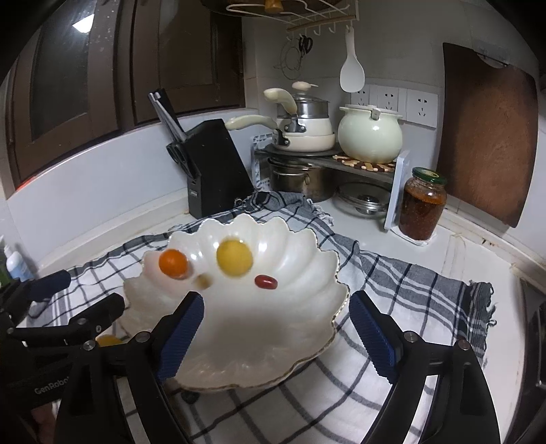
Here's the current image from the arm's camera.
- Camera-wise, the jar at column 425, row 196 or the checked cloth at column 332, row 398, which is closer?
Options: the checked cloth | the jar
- the checked cloth
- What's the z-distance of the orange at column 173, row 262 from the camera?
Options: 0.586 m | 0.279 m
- 0.279 m
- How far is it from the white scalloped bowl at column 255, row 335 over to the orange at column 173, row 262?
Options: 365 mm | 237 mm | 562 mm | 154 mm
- 154 mm
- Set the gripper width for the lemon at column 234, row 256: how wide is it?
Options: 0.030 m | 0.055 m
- 0.055 m
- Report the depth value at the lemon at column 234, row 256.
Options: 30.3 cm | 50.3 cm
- 30.3 cm
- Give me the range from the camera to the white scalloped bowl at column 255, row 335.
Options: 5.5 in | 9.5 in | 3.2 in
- 9.5 in
